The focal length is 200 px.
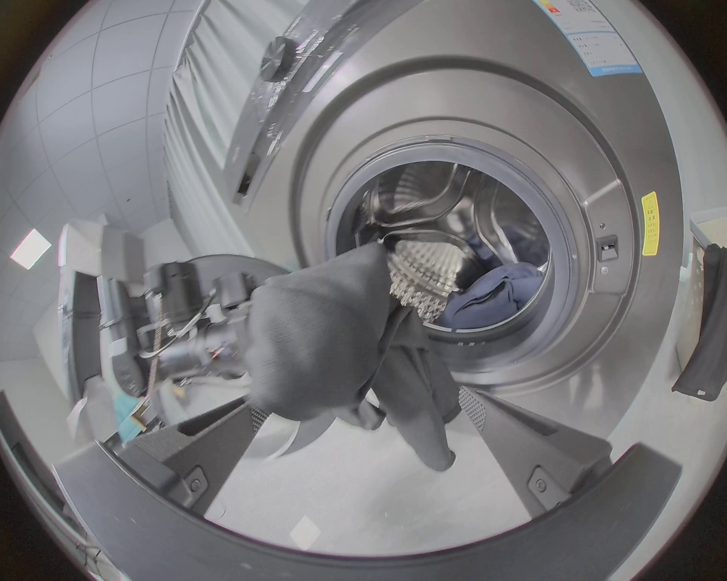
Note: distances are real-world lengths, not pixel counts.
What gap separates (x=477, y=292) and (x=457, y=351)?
0.432 ft

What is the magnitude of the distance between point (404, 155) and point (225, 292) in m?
0.215

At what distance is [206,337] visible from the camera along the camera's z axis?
0.153 meters

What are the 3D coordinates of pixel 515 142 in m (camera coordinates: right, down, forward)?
(0.118, -0.116, 0.106)

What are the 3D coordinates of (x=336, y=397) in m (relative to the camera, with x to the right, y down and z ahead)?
(-0.017, 0.065, 0.110)

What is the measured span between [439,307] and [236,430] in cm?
55.9

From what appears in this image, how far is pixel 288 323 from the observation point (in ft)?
0.352

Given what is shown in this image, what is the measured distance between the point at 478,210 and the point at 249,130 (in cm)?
45.1

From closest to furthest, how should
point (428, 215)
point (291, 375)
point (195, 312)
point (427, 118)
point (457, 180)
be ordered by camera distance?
1. point (291, 375)
2. point (427, 118)
3. point (195, 312)
4. point (457, 180)
5. point (428, 215)

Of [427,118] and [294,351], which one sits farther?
[427,118]

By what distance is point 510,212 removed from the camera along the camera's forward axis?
1.151ft

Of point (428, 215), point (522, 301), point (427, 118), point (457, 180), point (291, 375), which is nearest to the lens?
point (291, 375)

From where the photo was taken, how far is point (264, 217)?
1.061ft

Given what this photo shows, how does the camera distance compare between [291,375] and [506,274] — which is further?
[506,274]

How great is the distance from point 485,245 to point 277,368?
0.478 meters

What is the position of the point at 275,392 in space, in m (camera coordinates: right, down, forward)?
(-0.045, 0.052, 0.088)

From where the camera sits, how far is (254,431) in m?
0.075

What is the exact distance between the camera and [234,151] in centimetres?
26.0

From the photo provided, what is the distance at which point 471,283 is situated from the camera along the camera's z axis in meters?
0.517

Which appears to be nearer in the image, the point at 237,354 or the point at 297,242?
the point at 237,354

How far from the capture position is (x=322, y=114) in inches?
6.35

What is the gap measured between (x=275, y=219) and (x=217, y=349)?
9.38 inches

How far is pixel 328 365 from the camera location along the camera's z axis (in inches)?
4.26
